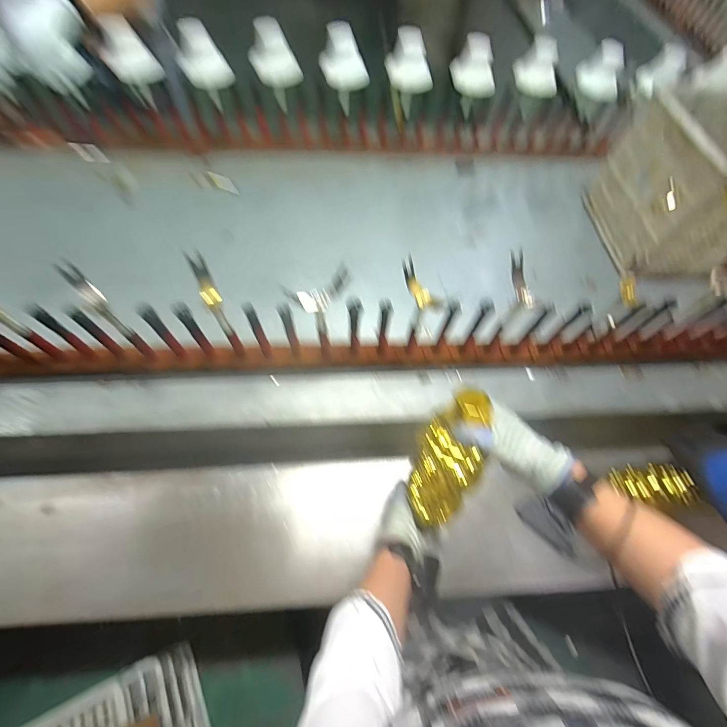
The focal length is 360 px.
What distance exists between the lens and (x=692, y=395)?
0.69m

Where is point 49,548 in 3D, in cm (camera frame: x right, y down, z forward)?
(-60.1, 35.4, 68.7)

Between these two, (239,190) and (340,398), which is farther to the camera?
(239,190)

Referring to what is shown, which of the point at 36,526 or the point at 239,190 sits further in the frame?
the point at 239,190

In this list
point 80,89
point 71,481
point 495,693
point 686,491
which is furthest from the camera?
point 80,89

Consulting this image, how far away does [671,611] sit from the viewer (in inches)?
13.26

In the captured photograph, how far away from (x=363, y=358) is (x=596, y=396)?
46.2 centimetres

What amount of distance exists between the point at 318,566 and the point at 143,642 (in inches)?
32.85

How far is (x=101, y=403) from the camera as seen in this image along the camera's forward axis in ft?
2.04

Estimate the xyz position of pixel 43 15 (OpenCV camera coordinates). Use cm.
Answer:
(-65.5, -71.2, 73.5)

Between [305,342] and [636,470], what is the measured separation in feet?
2.25

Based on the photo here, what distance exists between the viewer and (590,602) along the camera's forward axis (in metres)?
1.19

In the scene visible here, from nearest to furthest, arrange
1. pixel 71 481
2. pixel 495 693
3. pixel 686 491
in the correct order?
1. pixel 495 693
2. pixel 686 491
3. pixel 71 481

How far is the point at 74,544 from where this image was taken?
700mm

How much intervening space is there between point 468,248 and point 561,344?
0.31 metres

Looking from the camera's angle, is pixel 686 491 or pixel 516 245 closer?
pixel 686 491

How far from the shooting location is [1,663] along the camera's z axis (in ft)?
4.06

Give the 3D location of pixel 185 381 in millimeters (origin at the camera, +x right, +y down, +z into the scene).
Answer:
(-323, 32, 651)

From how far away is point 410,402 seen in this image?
25.97 inches

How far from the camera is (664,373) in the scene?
69.6 cm

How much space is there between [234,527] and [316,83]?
1.02 m

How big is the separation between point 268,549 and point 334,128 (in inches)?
40.16

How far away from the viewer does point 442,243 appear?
33.58 inches
